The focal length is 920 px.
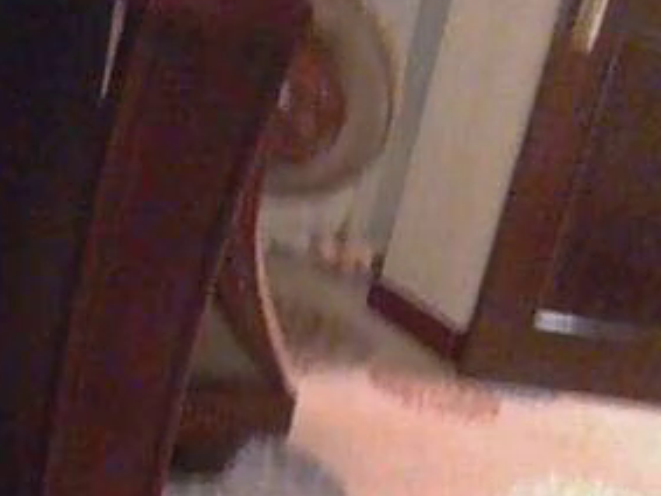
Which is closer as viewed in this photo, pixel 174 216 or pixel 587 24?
pixel 174 216

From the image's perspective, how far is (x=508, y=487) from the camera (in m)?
1.61

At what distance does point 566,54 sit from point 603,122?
168mm

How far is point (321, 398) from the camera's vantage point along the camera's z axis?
1818 mm

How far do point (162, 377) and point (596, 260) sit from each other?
5.970ft

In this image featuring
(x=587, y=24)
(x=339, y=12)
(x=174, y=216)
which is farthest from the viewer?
(x=587, y=24)

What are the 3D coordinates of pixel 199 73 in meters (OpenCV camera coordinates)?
(-0.056, -0.073, 0.394)

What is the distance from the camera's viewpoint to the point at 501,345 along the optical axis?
214.8 centimetres

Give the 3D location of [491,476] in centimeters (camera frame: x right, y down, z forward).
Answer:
(29.0, 41.3, 165.2)

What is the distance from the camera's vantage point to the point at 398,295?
2494mm

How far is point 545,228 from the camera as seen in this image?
210.4 centimetres

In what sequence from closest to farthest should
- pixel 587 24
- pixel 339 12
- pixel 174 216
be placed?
pixel 174 216 < pixel 339 12 < pixel 587 24

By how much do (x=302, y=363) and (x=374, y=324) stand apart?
46.8cm

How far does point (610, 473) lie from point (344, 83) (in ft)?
3.27

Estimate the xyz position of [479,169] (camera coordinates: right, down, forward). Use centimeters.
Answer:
(35.1, -18.0, 225.8)

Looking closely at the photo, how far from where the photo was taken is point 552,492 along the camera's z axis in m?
1.64

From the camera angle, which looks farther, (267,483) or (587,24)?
(587,24)

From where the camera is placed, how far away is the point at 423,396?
6.486 ft

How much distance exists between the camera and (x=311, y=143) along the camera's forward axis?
127.9 cm

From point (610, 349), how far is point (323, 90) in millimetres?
1237

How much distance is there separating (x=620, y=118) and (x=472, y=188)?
0.37 metres

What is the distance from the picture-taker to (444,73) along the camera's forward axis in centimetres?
244.4

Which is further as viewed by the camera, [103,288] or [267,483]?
[267,483]
